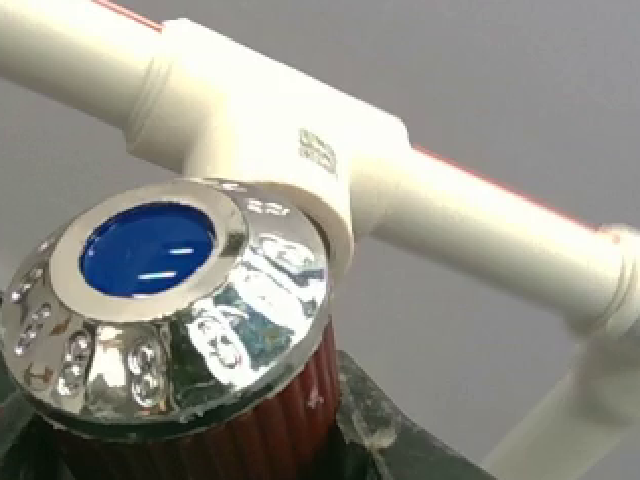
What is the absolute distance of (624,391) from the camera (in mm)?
249

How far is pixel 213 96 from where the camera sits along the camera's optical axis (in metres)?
0.187

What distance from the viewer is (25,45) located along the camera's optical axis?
17.3 cm

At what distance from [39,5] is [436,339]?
1.577 feet

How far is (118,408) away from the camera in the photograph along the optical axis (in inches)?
3.52

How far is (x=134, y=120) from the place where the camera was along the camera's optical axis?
0.183m

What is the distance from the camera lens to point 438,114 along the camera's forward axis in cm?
55.9

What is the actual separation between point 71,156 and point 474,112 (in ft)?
0.936

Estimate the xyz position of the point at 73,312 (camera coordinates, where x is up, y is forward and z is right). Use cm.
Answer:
(-0.8, 9.5, -2.7)

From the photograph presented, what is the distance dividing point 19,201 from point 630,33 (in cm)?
43.5

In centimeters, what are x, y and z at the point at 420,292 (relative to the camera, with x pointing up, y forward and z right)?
(-3.6, 61.0, 6.7)

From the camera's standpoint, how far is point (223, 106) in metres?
0.187

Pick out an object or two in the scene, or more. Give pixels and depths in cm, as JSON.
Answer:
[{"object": "tee", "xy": [264, 134], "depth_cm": 18.2}]

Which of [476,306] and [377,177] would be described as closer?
[377,177]

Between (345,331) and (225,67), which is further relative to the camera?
(345,331)

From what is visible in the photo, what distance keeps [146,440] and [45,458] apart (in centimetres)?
1.9

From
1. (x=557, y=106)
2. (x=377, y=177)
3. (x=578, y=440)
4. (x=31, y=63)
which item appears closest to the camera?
(x=31, y=63)

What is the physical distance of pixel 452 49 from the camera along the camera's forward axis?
54.2 cm
